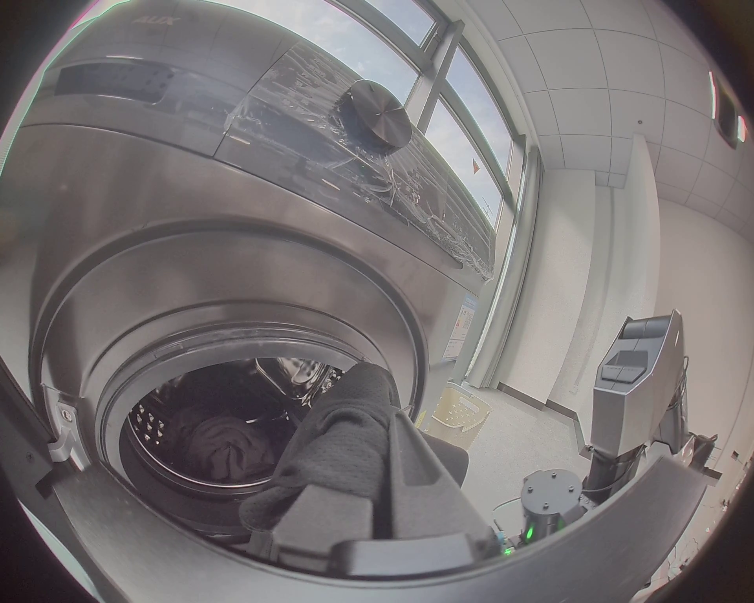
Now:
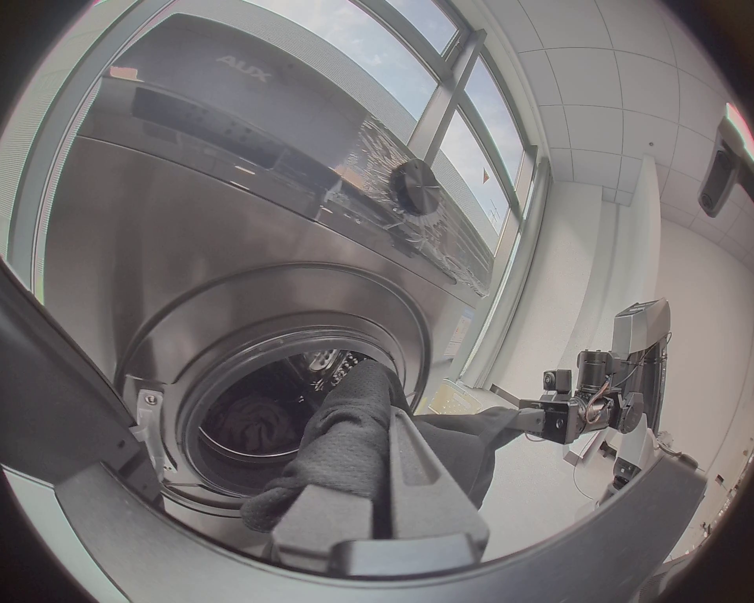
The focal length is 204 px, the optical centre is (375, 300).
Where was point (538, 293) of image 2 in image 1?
[539, 285]
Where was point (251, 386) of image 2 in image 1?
[219, 404]
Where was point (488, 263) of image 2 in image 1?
[489, 239]
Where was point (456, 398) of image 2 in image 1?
[463, 402]
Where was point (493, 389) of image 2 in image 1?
[500, 387]
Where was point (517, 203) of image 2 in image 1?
[510, 192]
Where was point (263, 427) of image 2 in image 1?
[232, 452]
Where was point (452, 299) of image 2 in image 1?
[447, 282]
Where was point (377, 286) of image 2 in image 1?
[328, 259]
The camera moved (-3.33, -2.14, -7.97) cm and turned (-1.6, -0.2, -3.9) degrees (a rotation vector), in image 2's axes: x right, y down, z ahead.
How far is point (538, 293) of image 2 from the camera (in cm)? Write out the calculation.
Same point in image 1: (539, 285)
Lens distortion: too large to triangulate
Depth ≈ 185.1 cm
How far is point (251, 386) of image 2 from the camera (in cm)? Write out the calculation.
Same point in image 1: (219, 404)
Lens distortion: too large to triangulate
Depth ≈ 38.2 cm
